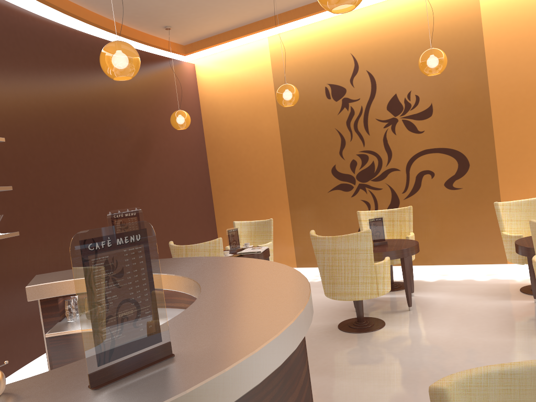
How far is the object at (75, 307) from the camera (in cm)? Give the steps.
Opposite edges: (75, 295), (76, 317)
Real span ≈ 15.4 cm
Span in pixels = √((76 − 75)² + (317 − 295)²) = 22 px
Focal length ≈ 460 px
Depth = focal length × real span ÷ span in pixels = 460 × 15.4 ÷ 22 = 322.0 cm
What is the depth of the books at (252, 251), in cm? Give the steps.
Opposite edges: (238, 251), (268, 248)
Real span ≈ 39.8 cm
Span in pixels = √((268 − 238)² + (251 − 248)²) = 30 px
Depth = focal length × real span ÷ span in pixels = 460 × 39.8 ÷ 30 = 610.3 cm
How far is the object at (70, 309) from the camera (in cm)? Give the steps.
Opposite edges: (70, 297), (72, 321)
Real span ≈ 16.4 cm
Span in pixels = √((72 − 70)² + (321 − 297)²) = 24 px
Depth = focal length × real span ÷ span in pixels = 460 × 16.4 ÷ 24 = 314.3 cm
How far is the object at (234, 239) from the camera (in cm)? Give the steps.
Opposite edges: (232, 228), (235, 254)
Real span ≈ 34.2 cm
Span in pixels = √((235 − 232)² + (254 − 228)²) = 26 px
Depth = focal length × real span ÷ span in pixels = 460 × 34.2 ÷ 26 = 605.1 cm
